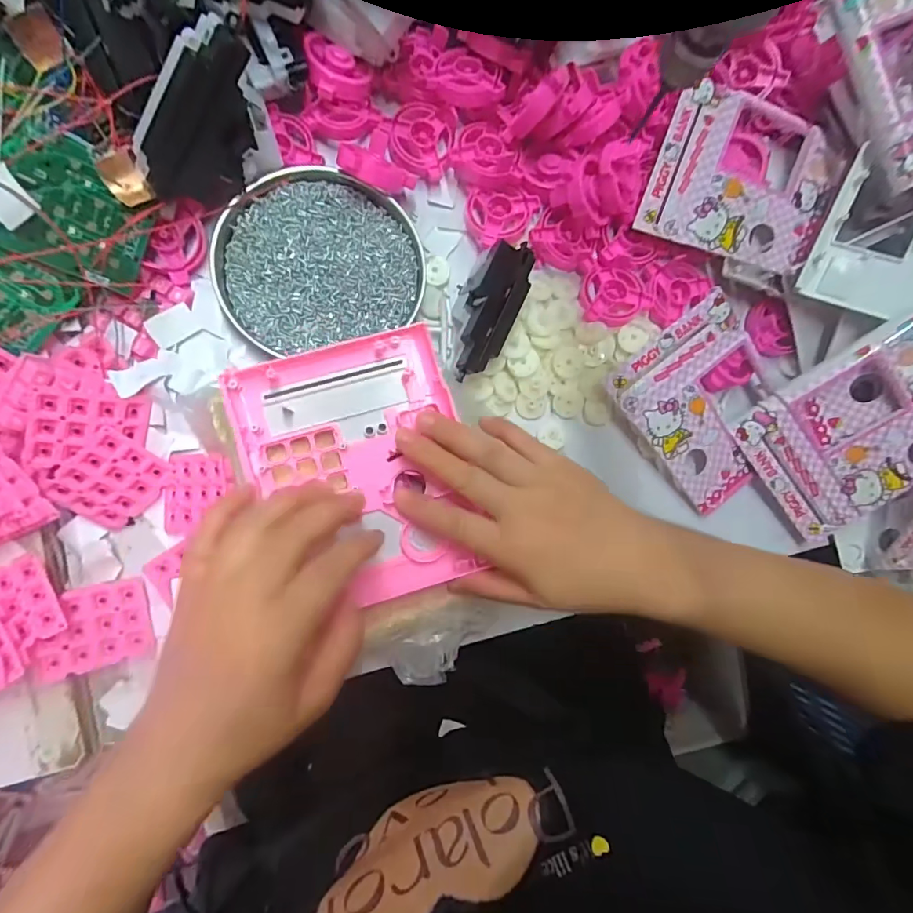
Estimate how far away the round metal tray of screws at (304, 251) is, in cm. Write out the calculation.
Edges: (208, 263), (425, 261)
Actual size ≈ 15.1 cm
Size in pixels = sqrt((425 - 208)^2 + (263 - 261)^2) = 217 px
Focal length ≈ 480 px
Depth = focal length * actual size / size in pixels = 480 * 15.1 / 217 = 33.4 cm
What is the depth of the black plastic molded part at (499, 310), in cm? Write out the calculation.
Edges: (523, 242), (458, 381)
Actual size ≈ 10.9 cm
Size in pixels = sqrt((523 - 458)^2 + (381 - 242)^2) = 153 px
Depth = focal length * actual size / size in pixels = 480 * 10.9 / 153 = 34.2 cm
